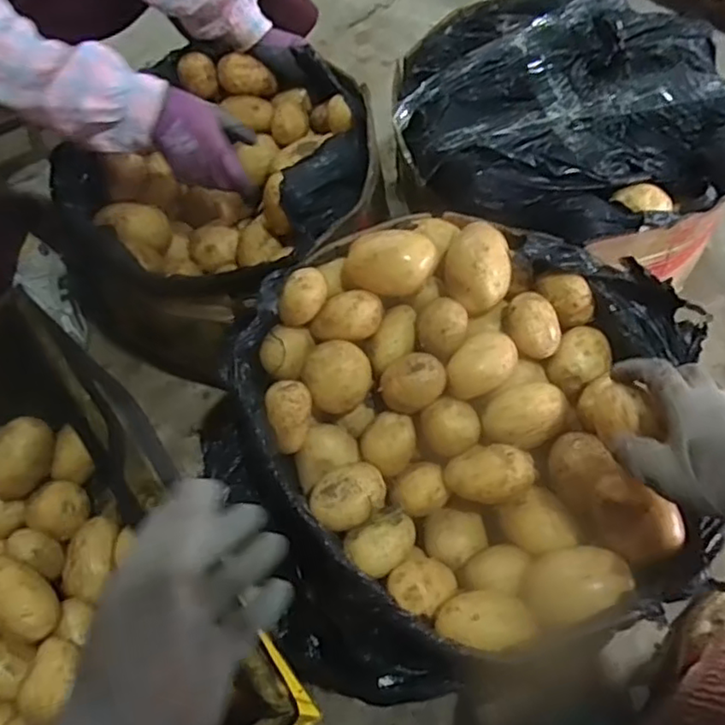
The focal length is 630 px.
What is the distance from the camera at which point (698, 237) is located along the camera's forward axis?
798mm

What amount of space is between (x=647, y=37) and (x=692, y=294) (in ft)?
1.34

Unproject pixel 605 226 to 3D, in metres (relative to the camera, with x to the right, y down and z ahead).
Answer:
(0.276, -0.154, 0.710)

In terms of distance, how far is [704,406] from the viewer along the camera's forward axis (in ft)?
1.52

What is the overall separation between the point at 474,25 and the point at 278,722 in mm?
902

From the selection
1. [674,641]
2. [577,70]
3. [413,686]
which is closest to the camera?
[413,686]

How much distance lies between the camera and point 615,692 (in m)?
0.68

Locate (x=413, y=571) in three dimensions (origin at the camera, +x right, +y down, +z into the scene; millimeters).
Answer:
(48, 196, 585)

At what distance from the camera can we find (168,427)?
2.979 ft

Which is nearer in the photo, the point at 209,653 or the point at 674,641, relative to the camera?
the point at 209,653

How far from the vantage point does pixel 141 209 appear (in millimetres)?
856

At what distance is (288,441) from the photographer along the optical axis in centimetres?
62.8

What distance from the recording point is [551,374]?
2.209ft

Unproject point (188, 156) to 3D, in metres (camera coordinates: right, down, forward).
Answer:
(-0.207, -0.246, 0.745)

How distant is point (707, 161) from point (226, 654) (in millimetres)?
740

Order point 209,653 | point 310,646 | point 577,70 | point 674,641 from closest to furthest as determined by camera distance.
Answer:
point 209,653, point 310,646, point 674,641, point 577,70

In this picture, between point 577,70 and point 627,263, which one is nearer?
point 627,263

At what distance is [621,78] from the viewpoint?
2.563 ft

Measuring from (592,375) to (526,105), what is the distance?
36.2cm

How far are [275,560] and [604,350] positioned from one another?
1.427ft

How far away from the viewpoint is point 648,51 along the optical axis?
2.542 ft

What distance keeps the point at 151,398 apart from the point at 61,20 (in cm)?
54.2

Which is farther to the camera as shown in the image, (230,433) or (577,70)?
(577,70)
